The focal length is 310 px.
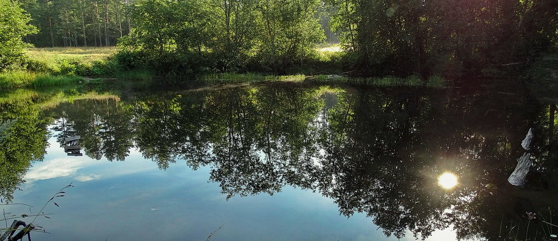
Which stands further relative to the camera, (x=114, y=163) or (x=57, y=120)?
(x=57, y=120)

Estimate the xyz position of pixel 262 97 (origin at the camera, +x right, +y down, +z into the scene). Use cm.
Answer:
(-84, -116, 1550)

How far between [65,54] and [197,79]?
622 inches

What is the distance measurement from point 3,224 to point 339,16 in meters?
27.2

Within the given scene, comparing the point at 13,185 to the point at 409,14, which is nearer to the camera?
the point at 13,185

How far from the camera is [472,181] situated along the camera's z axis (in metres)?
5.27

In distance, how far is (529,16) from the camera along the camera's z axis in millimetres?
19141

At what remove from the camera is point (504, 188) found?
4.97 m

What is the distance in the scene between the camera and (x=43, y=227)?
12.9ft

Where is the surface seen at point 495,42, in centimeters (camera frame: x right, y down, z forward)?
(1423, -514, 2006)

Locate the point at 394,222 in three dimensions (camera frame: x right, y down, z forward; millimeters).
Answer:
(1571, 1391, 4148)

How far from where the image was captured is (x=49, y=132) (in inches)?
348

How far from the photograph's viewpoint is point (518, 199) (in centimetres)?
461

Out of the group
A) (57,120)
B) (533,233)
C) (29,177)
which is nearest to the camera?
(533,233)

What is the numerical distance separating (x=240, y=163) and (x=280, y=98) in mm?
9125

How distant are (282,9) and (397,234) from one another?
26664 millimetres

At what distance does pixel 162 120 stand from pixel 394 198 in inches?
322

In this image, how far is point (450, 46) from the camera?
65.3 feet

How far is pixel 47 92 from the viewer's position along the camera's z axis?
17938 mm

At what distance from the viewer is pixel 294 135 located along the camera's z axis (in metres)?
8.61

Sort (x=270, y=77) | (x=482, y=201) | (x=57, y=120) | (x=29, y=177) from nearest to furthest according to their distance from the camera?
(x=482, y=201) < (x=29, y=177) < (x=57, y=120) < (x=270, y=77)

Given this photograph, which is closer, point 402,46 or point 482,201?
point 482,201

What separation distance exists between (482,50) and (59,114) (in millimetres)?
24080
